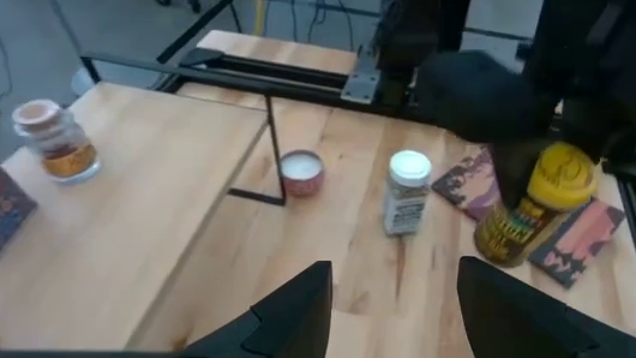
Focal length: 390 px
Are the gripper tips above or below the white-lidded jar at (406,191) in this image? Below
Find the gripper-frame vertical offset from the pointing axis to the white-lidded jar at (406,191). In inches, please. 2.8 down
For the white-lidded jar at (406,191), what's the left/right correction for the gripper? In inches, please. 1.4 right
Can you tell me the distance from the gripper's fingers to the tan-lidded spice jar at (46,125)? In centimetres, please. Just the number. 32.2
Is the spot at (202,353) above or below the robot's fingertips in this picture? Below
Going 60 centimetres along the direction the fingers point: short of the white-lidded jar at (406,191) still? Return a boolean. False
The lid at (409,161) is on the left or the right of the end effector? right
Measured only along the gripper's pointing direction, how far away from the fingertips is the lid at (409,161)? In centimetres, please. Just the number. 32.3
